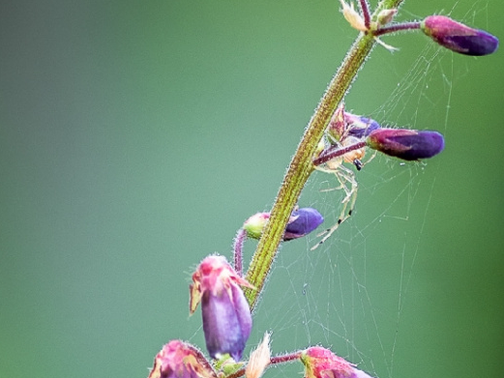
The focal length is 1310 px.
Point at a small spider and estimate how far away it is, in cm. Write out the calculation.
Position in the image: (344, 162)
Opposite edges: (314, 251), (352, 111)
Size in the image = sqrt((352 - 314)^2 + (251 - 111)^2) = 145 px
Actual size ≈ 1.1 cm
Depth = focal length * actual size / size in the image = 1310 * 1.1 / 145 = 9.9 cm
